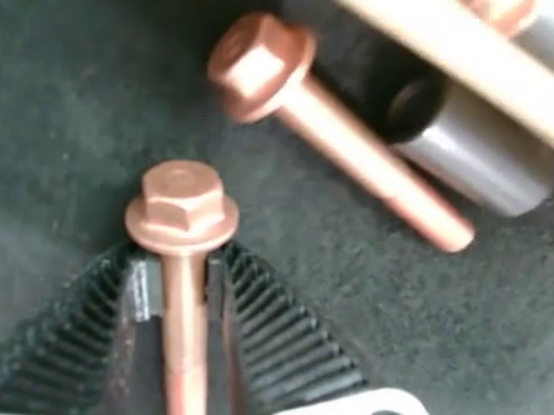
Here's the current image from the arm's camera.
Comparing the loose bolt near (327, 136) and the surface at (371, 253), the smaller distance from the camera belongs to the loose bolt near (327, 136).
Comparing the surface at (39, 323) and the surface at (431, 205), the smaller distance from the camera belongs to the surface at (39, 323).
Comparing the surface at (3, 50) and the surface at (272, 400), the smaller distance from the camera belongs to the surface at (272, 400).
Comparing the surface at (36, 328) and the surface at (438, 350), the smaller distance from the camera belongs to the surface at (36, 328).
